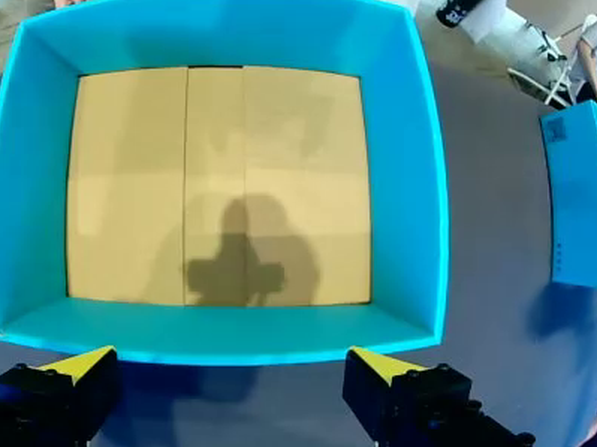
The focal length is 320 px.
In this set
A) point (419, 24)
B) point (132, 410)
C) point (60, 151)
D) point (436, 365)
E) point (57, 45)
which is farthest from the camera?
point (419, 24)

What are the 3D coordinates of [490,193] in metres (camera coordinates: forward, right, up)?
(0.415, 0.294, 0.046)

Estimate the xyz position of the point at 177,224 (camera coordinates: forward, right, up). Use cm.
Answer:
(32.2, -12.9, -0.1)

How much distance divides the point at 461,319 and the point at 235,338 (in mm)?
334

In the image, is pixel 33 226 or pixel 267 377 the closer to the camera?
pixel 33 226

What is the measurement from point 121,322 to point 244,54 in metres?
0.307

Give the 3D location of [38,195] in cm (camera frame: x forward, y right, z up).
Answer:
(23.4, -25.3, 3.1)

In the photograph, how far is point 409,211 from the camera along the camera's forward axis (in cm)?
28.5

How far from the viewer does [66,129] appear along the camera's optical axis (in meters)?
0.285

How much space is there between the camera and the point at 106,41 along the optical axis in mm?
244

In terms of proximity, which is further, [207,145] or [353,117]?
[353,117]

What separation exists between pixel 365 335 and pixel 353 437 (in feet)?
0.767

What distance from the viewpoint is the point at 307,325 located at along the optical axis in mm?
279

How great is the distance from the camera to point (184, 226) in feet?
1.061

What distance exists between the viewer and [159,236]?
0.317 metres

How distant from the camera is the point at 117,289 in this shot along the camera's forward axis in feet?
0.997

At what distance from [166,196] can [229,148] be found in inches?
3.42

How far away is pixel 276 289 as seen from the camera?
1.121 ft

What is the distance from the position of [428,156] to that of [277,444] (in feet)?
1.235

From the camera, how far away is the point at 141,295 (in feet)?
1.017

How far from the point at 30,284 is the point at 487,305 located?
22.86 inches

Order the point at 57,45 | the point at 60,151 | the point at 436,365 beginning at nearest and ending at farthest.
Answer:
the point at 57,45 → the point at 60,151 → the point at 436,365

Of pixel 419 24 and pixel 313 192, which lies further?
pixel 419 24
